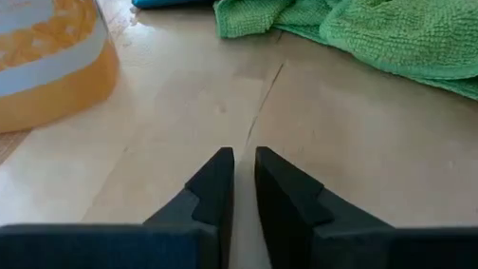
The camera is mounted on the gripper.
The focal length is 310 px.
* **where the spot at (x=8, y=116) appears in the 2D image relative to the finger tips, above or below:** Above
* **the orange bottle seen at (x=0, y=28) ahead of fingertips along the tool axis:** 0.02 meters
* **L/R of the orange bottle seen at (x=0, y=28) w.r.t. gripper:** Left
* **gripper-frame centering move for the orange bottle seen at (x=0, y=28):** Left: 0.09 meters and up: 0.04 meters
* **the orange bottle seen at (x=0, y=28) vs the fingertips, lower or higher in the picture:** Higher
